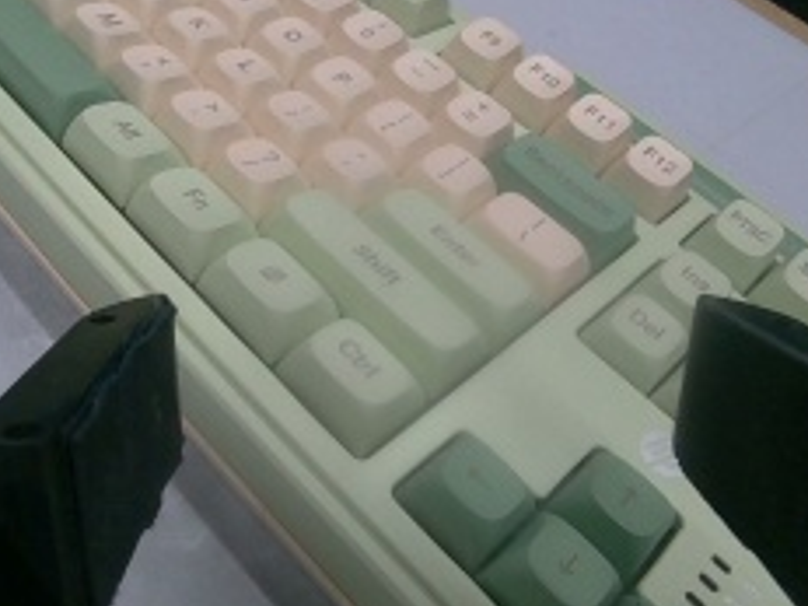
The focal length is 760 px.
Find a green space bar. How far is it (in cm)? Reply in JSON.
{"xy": [1, 29], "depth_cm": 16.8}
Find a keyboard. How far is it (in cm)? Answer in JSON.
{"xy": [281, 145], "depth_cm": 17.1}
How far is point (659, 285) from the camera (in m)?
0.165
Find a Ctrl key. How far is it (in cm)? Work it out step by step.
Position in the image: (341, 373)
Edges: (311, 338), (397, 430)
Size in the image = sqrt((397 - 311)^2 + (430 - 338)^2) = 126 px
True size ≈ 2.2 cm
Depth = focal length * true size / size in the image = 760 * 2.2 / 126 = 13.3 cm
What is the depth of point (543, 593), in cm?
11.7
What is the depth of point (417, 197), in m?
0.166
